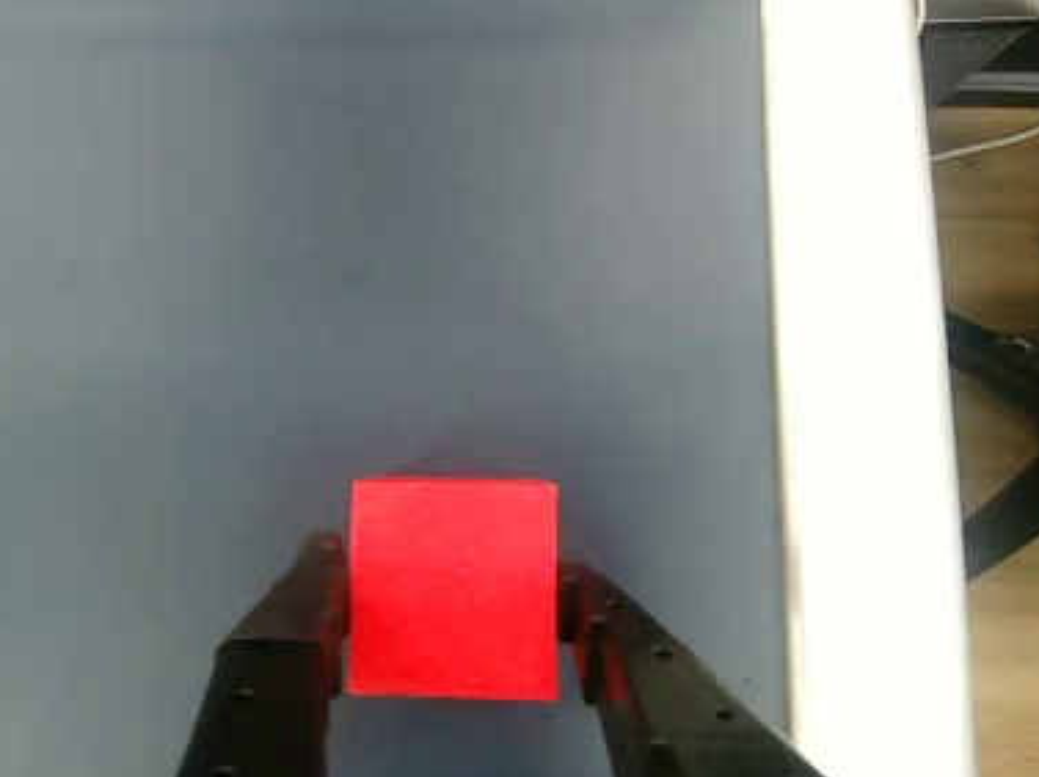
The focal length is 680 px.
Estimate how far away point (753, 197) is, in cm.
17.2
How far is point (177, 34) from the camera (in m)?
0.192
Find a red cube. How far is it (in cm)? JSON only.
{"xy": [453, 585], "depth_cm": 12.5}
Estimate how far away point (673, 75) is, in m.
0.178
